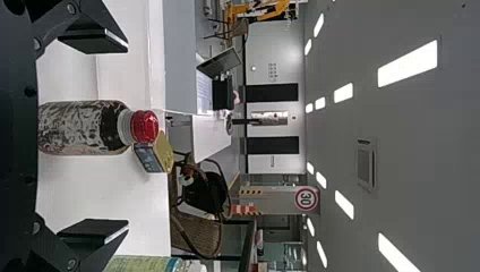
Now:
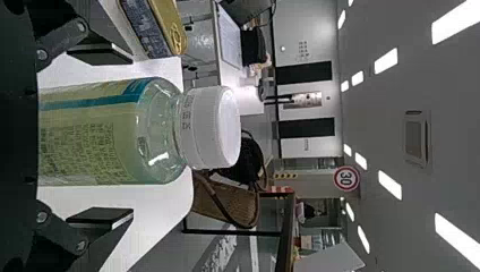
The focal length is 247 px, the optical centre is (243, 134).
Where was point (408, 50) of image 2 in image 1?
[360, 88]
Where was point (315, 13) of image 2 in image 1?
[284, 39]
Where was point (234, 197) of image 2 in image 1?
[200, 228]
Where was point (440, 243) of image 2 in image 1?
[381, 259]
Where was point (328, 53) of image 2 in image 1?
[296, 76]
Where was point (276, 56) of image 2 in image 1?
[247, 75]
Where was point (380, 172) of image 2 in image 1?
[337, 192]
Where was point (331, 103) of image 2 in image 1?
[296, 123]
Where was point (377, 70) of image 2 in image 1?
[336, 100]
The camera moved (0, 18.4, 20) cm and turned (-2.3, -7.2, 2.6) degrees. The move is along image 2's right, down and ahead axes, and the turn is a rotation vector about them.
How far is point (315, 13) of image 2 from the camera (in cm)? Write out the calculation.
In image 1: (284, 39)
Lens distortion: small
Corrected for the turn = (284, 39) rotated by (2.3, 7.2, -2.6) degrees = (313, 22)
Disparity in y = 22 - 13 = 9 px, too small to triangulate
Depth by eye: about 699.5 cm
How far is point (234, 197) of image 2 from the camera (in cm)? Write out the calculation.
In image 1: (200, 228)
Lens distortion: small
Corrected for the turn = (200, 228) rotated by (2.3, 7.2, -2.6) degrees = (236, 217)
Disparity in y = 217 - 197 = 20 px
Pixels from centre = 217 - 134 = 83 px
Depth = (focal length * move down - pixels from centre * move ahead) / disparity = (247 * 18.4 - 83 * 20) / 20 = (4544.8 - 1660) / 20 = 2884.8 / 20 = 144.2 cm
